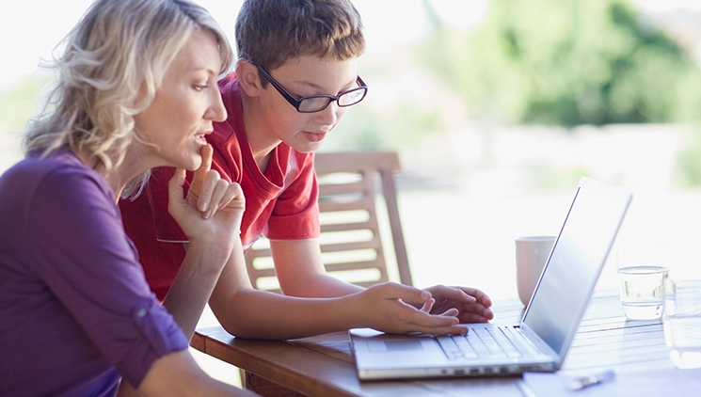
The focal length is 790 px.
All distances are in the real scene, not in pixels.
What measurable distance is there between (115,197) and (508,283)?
164 inches

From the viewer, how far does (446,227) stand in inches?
325

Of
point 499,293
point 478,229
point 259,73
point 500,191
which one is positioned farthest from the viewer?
point 500,191

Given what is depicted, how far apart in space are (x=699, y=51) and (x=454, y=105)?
3.83 metres

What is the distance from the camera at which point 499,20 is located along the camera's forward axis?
12352 millimetres

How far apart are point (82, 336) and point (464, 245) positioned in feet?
20.3

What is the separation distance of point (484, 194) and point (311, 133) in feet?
32.3

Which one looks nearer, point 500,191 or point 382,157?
point 382,157

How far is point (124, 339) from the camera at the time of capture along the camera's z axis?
3.27 ft

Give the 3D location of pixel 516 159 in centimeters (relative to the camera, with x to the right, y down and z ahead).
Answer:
(260, -61, 1237)

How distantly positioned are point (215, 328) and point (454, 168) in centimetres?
1128

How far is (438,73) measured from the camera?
13.1 meters

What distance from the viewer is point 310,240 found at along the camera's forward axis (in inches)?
70.7

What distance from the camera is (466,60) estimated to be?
12.7 meters

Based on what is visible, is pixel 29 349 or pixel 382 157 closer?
pixel 29 349

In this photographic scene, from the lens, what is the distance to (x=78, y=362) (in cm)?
112

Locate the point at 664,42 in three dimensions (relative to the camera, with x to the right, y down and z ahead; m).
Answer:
(4.86, -2.41, 12.16)

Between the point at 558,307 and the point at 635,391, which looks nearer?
the point at 635,391

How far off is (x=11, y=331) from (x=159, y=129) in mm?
365

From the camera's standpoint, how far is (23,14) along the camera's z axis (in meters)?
8.05

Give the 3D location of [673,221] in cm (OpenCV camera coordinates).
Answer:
(291, 21, 710)

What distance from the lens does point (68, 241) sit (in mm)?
1010

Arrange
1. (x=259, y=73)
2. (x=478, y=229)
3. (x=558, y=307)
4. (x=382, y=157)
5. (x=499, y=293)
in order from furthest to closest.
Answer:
(x=478, y=229) > (x=499, y=293) > (x=382, y=157) > (x=259, y=73) > (x=558, y=307)
